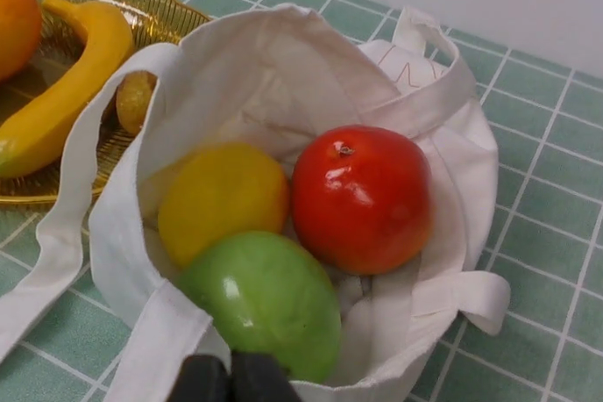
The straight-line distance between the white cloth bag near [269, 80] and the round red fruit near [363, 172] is 10.1cm.
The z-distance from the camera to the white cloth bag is 46.3cm.
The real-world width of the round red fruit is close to 7.0cm.
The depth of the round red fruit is 39.0cm.
